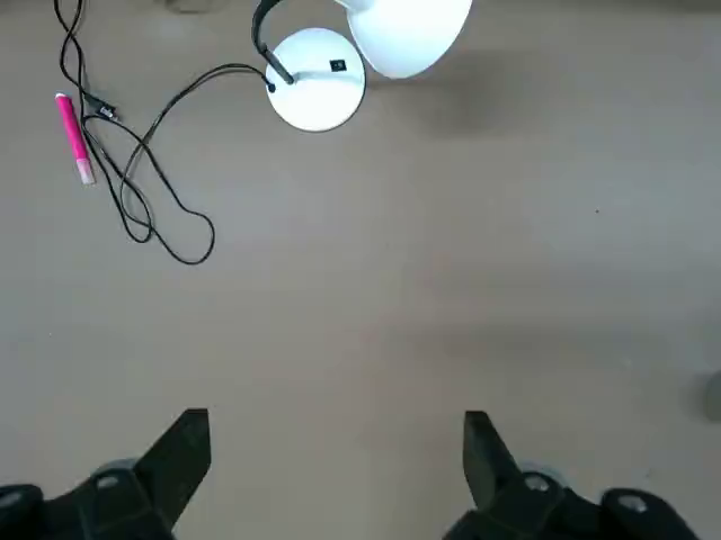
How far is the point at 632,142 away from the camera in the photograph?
601mm

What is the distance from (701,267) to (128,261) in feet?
2.721

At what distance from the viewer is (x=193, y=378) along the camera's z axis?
0.664m

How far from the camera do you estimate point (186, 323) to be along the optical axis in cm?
65.6

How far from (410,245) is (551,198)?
20.8 centimetres

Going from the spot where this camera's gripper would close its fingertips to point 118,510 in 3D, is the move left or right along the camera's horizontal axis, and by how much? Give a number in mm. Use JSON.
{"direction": "left", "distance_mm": 39}

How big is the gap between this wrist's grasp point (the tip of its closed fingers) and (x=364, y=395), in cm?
51.3

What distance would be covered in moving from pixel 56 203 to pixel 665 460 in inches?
38.67

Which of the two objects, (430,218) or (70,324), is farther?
(70,324)

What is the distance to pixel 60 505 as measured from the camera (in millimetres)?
97

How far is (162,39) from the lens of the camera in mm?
618

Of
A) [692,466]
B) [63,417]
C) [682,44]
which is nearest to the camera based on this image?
[682,44]

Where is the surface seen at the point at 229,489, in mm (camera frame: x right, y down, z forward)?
(-208, 335, 679)

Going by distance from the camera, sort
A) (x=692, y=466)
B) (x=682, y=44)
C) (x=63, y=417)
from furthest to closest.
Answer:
(x=63, y=417), (x=692, y=466), (x=682, y=44)

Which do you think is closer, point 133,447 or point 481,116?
point 481,116

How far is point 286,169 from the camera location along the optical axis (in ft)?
2.058

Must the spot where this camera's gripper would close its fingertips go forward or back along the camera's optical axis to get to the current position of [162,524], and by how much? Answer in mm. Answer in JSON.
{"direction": "back", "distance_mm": 78}

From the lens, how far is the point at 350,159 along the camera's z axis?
0.622 metres

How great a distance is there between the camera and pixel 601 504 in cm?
9.7

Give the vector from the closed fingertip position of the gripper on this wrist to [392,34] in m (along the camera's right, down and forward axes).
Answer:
(0.032, -0.240, 0.184)

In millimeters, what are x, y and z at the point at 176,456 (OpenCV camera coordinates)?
(-50, 49, 117)

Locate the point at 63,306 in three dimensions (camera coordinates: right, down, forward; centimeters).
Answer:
(-45.7, 4.6, 66.3)

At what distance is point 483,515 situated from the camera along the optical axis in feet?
0.258

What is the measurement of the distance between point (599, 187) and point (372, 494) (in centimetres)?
56.2

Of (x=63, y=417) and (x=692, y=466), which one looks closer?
(x=692, y=466)

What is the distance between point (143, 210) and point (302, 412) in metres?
0.382

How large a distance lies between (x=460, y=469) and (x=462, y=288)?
276mm
